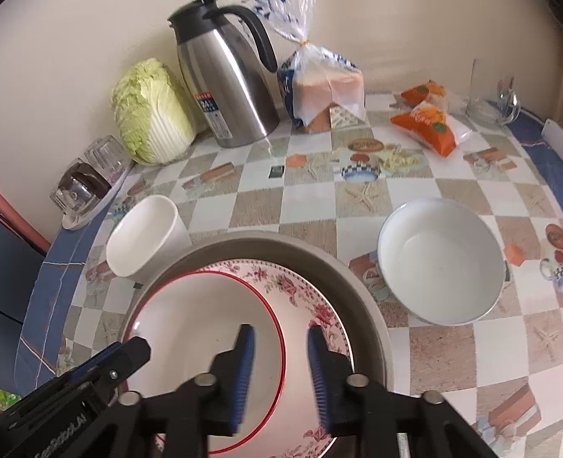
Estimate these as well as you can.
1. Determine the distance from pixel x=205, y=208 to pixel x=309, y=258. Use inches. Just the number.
8.3
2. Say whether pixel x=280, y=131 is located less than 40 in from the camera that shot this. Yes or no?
Yes.
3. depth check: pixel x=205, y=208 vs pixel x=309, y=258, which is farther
pixel x=205, y=208
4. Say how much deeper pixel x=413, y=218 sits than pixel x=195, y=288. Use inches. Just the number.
1.7
